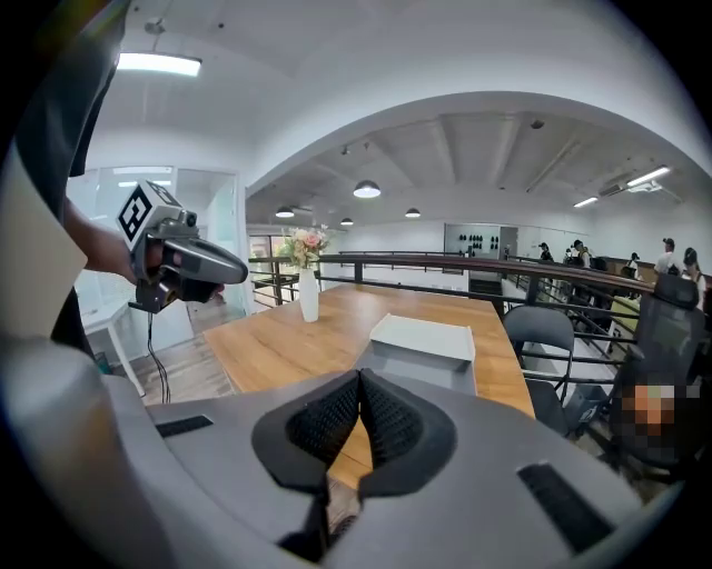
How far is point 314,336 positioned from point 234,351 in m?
0.27

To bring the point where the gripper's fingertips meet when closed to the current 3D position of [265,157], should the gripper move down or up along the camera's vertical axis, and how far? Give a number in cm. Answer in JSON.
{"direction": "up", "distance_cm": 197.6}

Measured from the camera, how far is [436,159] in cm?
394.0

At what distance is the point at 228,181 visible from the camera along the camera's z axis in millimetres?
2182

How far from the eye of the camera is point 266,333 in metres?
0.57

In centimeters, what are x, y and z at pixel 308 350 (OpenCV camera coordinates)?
(-15.0, 19.3, 48.0)

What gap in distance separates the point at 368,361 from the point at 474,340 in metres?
0.39

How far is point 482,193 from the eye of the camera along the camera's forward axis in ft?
16.68

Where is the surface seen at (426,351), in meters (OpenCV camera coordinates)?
(0.155, 0.148, 0.354)

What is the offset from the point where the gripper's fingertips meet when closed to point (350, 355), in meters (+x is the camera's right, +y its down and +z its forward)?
(-0.014, 0.144, 0.357)

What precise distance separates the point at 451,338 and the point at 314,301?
1.640ft

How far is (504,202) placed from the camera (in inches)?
186.81

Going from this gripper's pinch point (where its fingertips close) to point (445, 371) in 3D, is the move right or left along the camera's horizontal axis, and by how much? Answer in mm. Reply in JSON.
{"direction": "right", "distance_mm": 221}

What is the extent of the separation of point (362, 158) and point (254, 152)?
2.78 m

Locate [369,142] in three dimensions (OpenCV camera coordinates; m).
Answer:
(0.272, -3.412, 3.265)

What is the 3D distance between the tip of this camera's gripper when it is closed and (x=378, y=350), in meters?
0.34

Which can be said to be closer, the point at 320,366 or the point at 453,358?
the point at 453,358

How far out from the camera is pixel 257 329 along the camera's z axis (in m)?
0.59

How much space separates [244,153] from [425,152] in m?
4.32

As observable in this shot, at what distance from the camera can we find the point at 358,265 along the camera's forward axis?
4.789ft

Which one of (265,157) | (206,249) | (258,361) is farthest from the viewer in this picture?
(265,157)

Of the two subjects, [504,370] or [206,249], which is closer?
[206,249]

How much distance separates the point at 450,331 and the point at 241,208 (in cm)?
315.5

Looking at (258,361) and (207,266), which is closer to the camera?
(207,266)

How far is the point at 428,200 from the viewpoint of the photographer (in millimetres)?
5989

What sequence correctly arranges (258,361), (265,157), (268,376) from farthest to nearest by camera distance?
(265,157) > (258,361) > (268,376)

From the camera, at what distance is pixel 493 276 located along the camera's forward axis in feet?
17.07
